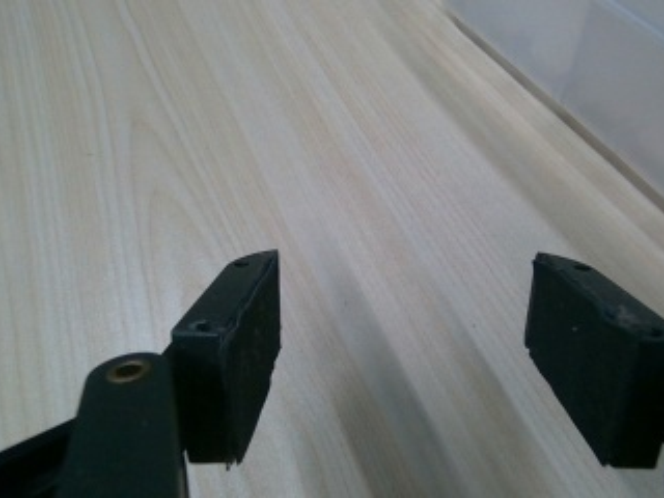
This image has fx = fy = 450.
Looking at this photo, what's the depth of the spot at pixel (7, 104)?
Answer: 20.8 centimeters.
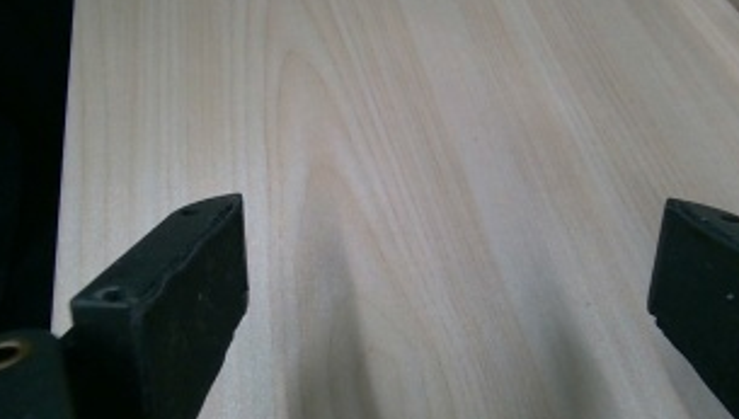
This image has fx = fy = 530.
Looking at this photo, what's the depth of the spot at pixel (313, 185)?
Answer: 14.2 centimeters.
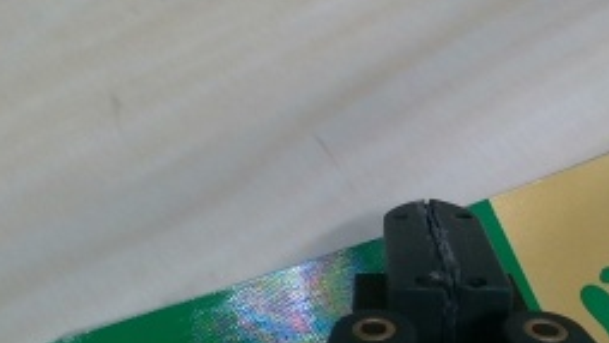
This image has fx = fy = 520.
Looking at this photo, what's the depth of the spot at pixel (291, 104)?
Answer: 13.2 centimeters.
